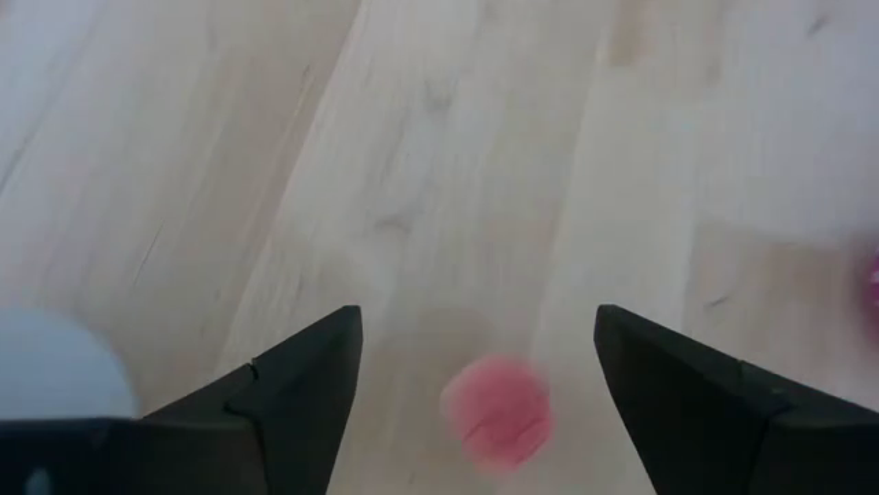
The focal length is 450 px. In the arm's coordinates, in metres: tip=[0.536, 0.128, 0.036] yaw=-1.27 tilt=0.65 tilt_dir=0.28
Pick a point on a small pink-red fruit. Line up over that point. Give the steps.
Small pink-red fruit: pixel (497, 411)
Where the gripper would land: (473, 343)
Error right in the image ≈ 0.004 m
Error up in the image ≈ -0.020 m
Image right, in the arm's axes = (cos(yaw), sin(yaw)) = (cos(-1.27), sin(-1.27)) = (0.296, -0.955)
Image up, in the arm's axes = (-sin(yaw), cos(yaw)) = (0.955, 0.296)
Move = error right · image right + error up · image up = 0.004 · (0.296, -0.955) + (-0.020) · (0.955, 0.296) = (-0.018, -0.010) m
Target = tip + move = (0.536, 0.128) + (-0.018, -0.010) = (0.518, 0.118) m
Length of the move = √((-0.018)² + (-0.010)²) = 0.021 m
Lined up already (within 0.02 m)? 0.021 ≥ 0.02, so no
